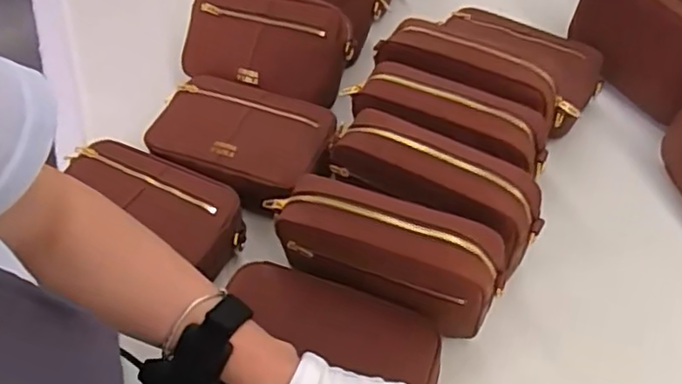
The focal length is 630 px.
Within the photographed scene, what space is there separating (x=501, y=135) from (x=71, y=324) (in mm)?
417

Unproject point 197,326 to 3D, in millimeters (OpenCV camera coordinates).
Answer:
(-96, 90, 422)

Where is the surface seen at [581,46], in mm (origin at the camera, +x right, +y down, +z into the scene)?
(283, -171, 743)

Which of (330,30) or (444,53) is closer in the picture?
(444,53)

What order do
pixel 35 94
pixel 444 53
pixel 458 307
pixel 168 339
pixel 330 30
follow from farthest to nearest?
pixel 330 30
pixel 444 53
pixel 458 307
pixel 168 339
pixel 35 94

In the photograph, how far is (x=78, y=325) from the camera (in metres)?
0.263

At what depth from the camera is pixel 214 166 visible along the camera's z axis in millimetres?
639

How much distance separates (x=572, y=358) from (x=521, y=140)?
0.669 feet

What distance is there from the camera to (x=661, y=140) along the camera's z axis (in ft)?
2.313

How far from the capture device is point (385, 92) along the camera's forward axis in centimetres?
61.8

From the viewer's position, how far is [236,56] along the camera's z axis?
2.383ft

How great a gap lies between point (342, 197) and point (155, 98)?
85.7cm

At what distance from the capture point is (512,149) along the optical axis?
1.822 feet

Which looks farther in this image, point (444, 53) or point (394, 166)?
point (444, 53)

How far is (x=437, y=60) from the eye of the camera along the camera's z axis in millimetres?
636

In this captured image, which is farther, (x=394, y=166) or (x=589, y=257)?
(x=589, y=257)

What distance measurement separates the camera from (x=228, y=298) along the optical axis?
0.448m

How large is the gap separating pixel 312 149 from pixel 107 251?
0.911 ft

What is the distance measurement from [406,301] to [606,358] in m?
0.200

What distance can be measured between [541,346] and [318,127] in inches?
12.08

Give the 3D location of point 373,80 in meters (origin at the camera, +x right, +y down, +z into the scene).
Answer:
(0.033, -0.111, 0.628)

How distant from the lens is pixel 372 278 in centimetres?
53.4

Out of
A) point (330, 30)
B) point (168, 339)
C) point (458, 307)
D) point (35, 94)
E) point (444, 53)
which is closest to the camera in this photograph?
point (35, 94)
